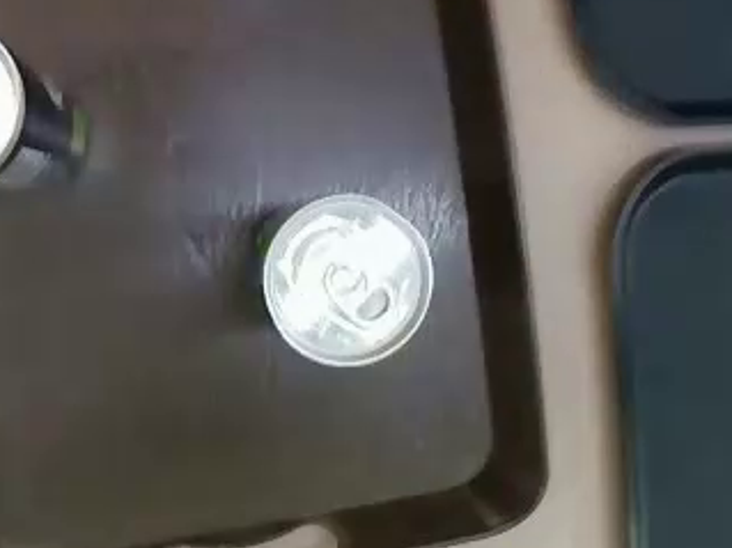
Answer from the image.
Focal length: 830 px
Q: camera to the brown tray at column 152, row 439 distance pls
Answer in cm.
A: 35.9
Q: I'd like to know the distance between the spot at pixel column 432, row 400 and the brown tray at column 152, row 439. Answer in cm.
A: 12.9
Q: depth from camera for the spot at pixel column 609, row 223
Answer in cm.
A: 39.6
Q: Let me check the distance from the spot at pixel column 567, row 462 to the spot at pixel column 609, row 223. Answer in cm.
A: 12.0
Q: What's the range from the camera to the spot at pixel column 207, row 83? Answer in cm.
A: 35.5
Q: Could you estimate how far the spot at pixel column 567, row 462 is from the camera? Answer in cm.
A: 39.9
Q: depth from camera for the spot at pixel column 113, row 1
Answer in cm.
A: 34.5
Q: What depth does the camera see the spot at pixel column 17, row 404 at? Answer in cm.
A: 34.8
